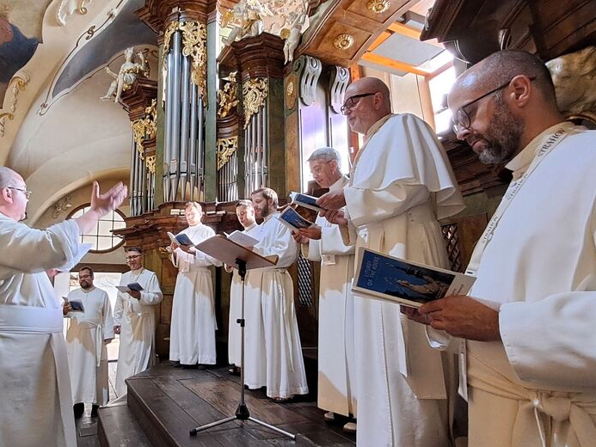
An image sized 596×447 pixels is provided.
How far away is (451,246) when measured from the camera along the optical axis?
116 inches

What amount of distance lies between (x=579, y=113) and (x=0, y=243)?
255cm

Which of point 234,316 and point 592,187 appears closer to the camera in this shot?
point 592,187

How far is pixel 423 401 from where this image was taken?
1.89m

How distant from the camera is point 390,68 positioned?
6707 millimetres

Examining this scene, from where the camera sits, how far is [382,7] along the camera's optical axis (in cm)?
506

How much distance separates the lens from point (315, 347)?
15.0ft

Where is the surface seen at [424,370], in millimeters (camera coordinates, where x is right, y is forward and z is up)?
(504, 1875, -587)

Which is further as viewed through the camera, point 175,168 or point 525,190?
point 175,168

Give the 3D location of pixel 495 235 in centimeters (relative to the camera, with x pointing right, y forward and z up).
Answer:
(52, 124, -3)

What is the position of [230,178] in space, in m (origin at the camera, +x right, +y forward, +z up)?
(-0.98, 6.54, 0.65)

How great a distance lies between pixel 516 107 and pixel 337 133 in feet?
16.1

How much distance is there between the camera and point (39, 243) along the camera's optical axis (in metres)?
2.22

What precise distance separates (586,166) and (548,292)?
303 millimetres

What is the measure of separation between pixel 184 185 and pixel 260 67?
6.58ft

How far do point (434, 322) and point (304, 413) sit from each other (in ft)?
7.46

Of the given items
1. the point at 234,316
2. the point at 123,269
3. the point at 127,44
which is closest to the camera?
the point at 234,316

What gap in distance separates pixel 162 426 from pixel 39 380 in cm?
76

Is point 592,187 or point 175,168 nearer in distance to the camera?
point 592,187

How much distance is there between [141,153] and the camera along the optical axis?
304 inches

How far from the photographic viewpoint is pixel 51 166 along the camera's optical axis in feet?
36.4

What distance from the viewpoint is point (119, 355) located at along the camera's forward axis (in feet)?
20.4

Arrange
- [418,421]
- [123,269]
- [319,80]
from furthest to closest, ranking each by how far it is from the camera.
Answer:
[123,269] > [319,80] > [418,421]
